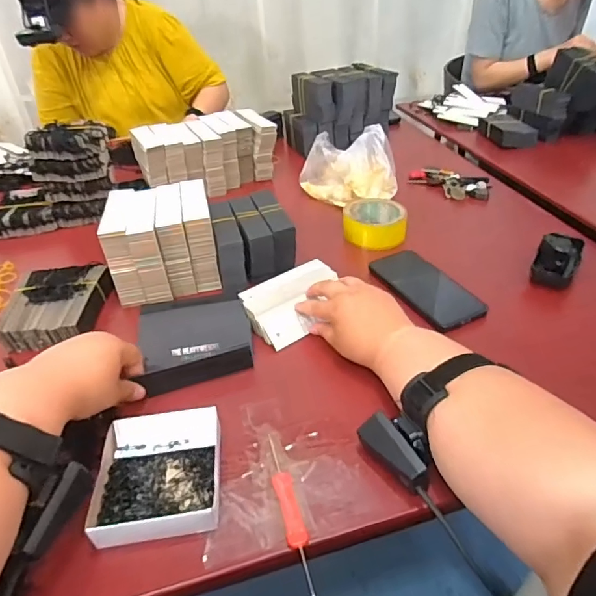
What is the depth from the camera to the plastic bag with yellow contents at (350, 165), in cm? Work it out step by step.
Edges: (299, 176), (396, 177)
True size across the line of sight ≈ 17.3 cm
Size in pixels = √((396 - 299)² + (177 - 176)²) = 97 px
Focal length ≈ 470 px
Depth = focal length · true size / size in pixels = 470 · 17.3 / 97 = 83.8 cm
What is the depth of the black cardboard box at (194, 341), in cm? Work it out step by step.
Edges: (137, 345), (252, 345)
True size across the line of sight ≈ 13.3 cm
Size in pixels = 252 - 137 = 115 px
Depth = focal length · true size / size in pixels = 470 · 13.3 / 115 = 54.4 cm
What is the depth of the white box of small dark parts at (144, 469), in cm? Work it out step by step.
Edges: (152, 414), (152, 541)
True size across the line of sight ≈ 11.1 cm
Size in pixels = 541 - 414 = 127 px
Depth = focal length · true size / size in pixels = 470 · 11.1 / 127 = 41.1 cm
